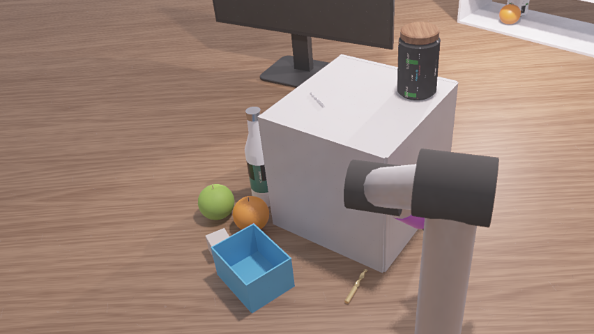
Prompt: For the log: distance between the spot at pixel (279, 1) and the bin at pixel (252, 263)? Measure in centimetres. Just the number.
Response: 84.4

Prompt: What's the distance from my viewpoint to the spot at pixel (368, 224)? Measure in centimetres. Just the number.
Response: 99.8

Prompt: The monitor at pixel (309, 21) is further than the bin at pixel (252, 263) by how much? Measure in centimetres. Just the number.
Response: 50.3

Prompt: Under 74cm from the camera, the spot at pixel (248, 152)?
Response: No

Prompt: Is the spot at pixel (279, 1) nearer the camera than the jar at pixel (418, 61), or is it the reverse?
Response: jar at pixel (418, 61)

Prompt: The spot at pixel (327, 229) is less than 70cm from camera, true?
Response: No

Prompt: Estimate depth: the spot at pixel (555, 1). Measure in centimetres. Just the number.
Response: 201.5

